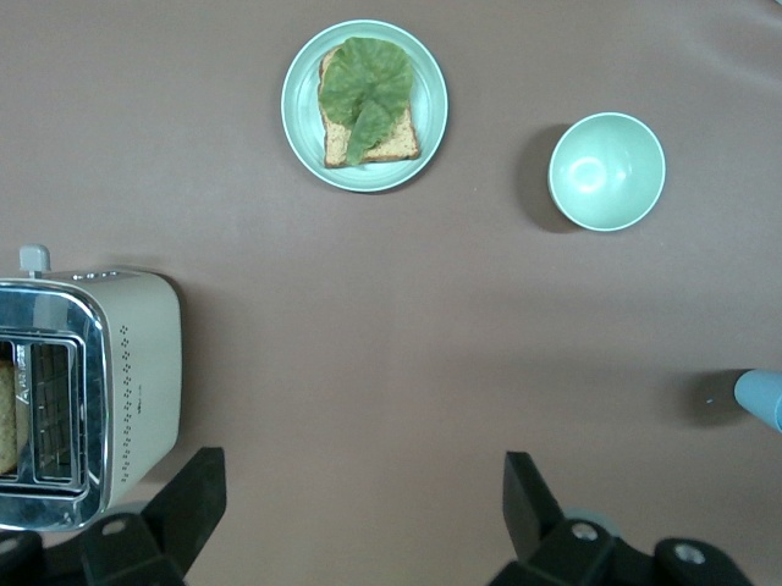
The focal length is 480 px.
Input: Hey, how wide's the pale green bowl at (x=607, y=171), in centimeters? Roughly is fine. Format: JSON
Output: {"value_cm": 13}
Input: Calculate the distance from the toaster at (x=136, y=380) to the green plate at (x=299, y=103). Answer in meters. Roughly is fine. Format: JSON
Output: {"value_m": 0.37}
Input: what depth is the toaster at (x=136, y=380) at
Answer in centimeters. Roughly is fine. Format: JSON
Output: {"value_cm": 50}
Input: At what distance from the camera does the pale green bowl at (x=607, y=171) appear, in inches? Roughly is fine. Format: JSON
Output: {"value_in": 23}
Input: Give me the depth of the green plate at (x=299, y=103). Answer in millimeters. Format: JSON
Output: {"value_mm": 571}
